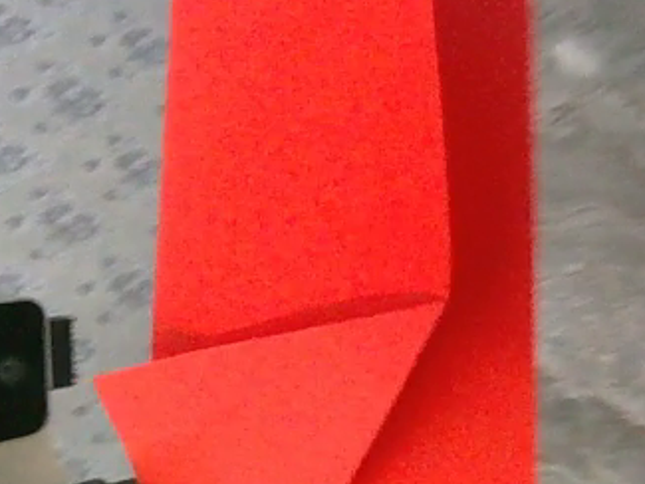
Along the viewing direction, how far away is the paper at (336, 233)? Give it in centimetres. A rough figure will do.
15
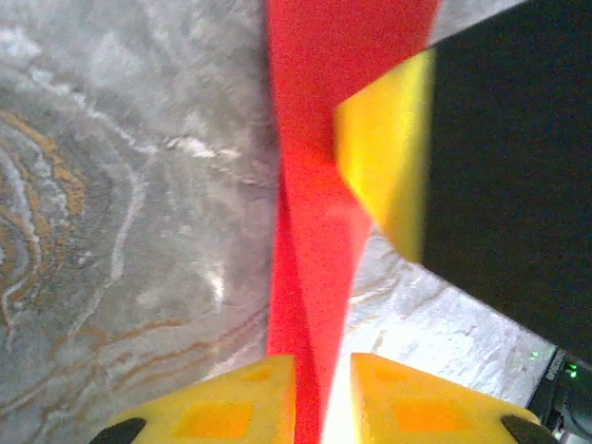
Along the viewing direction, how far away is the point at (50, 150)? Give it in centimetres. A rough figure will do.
7
